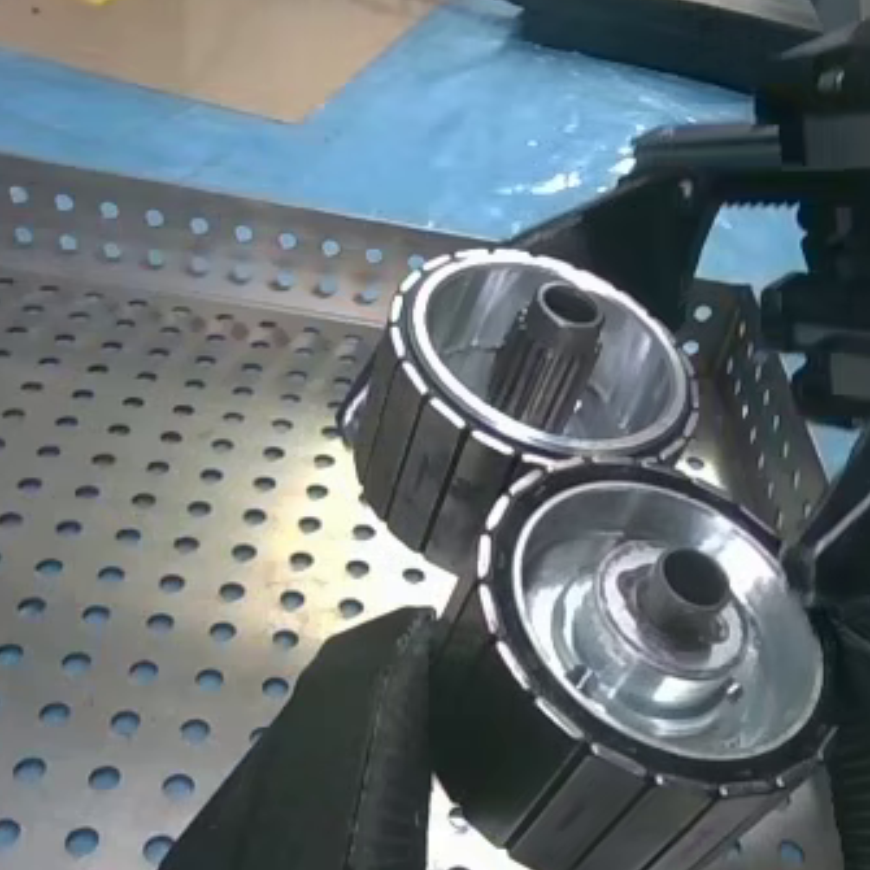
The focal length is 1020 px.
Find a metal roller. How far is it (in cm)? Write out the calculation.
Position in the image: (629, 668)
Opposite edges: (453, 605), (815, 763)
Apparent span = sqrt((815 - 453)**2 + (763 - 605)**2) = 395 px
Physical span ~ 3.6 cm
Distance from the camera = focal length * physical span / apparent span = 1020 * 3.6 / 395 = 9.3 cm
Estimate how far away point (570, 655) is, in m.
0.09
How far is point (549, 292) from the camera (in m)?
0.13
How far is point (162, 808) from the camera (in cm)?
20.9
